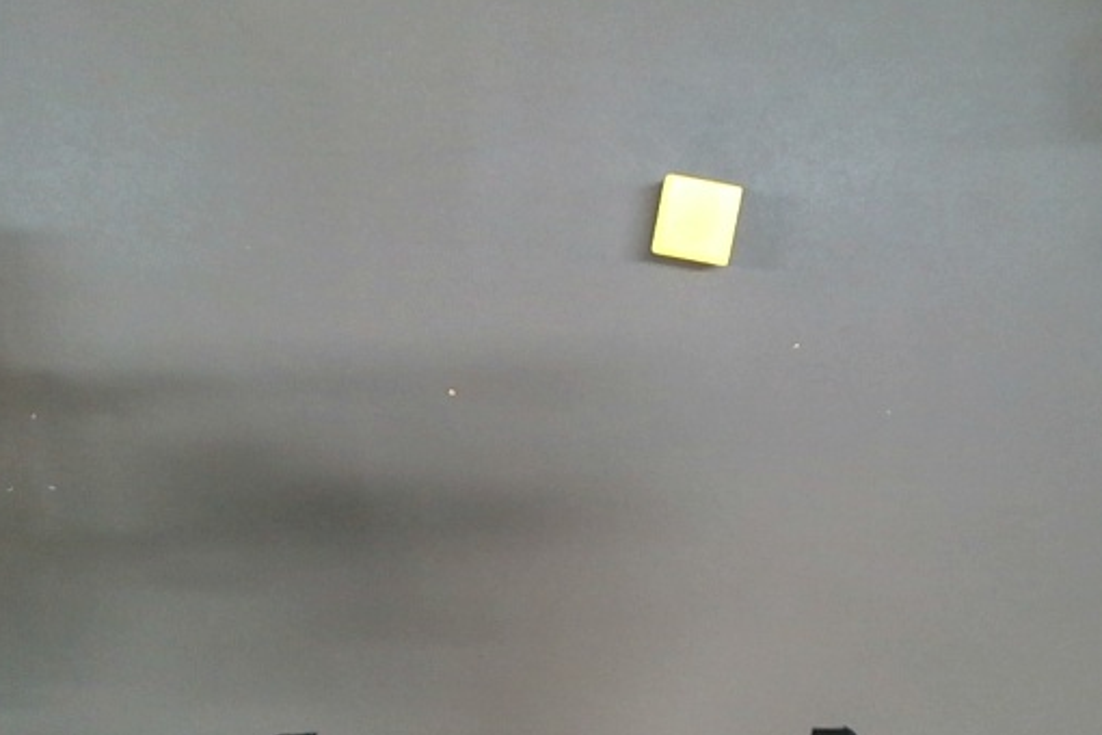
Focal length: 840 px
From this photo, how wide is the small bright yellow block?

about 50mm

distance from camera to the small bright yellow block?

about 523mm

